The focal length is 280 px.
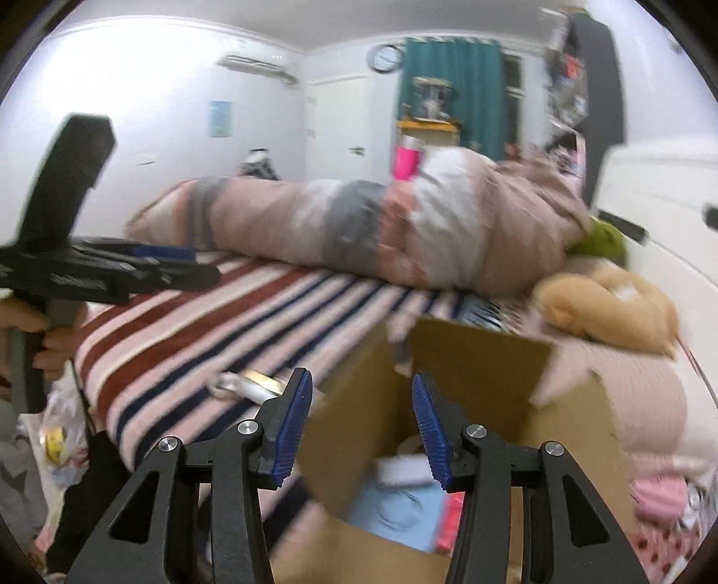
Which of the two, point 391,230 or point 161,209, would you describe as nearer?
point 391,230

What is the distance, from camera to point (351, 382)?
6.97 inches

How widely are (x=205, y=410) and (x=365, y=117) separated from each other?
3.418 metres

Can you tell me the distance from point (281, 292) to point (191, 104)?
2.530 metres

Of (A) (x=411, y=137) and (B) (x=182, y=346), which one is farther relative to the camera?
(A) (x=411, y=137)

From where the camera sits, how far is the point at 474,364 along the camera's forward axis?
221 millimetres

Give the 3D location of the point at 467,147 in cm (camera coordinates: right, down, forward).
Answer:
(111.5, -162.9, 232.9)

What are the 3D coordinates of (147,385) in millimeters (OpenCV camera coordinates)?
(-342, 127, 337)

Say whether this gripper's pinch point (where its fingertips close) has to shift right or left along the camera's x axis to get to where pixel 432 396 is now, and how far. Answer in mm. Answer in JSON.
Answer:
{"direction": "right", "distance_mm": 26}

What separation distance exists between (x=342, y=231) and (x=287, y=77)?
3330mm

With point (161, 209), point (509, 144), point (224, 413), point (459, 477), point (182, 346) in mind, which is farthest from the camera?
point (509, 144)

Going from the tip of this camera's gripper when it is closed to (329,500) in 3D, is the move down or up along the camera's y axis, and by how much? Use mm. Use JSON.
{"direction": "down", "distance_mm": 101}

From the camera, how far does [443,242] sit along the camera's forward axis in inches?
22.68

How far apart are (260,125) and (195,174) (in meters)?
1.022

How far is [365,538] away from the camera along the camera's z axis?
0.178 metres

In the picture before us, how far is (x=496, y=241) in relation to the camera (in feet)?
1.766

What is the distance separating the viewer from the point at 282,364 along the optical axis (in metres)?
0.426

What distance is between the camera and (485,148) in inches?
87.94

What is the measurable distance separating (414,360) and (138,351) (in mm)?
501

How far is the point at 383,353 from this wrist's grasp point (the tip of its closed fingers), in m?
0.096

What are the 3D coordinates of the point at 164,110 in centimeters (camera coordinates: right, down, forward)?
(-170.2, -172.1, 148.7)

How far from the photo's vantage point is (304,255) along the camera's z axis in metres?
0.747

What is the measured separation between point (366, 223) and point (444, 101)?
2.505 metres

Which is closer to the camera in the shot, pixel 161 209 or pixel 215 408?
pixel 215 408

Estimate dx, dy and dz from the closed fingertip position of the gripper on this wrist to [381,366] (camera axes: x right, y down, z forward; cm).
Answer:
(1.7, 1.2, 9.2)

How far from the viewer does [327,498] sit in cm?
15.9

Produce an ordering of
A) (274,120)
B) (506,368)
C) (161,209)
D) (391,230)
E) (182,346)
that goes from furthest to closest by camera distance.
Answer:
(274,120) → (161,209) → (391,230) → (182,346) → (506,368)
